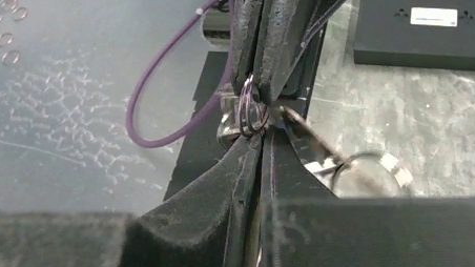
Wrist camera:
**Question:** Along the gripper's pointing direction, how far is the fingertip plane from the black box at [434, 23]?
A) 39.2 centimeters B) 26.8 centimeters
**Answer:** B)

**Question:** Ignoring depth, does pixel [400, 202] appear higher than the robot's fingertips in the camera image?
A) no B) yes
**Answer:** A)

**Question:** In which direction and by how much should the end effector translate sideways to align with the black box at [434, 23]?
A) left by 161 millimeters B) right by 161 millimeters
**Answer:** B)

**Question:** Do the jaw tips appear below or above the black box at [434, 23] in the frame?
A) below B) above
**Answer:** A)

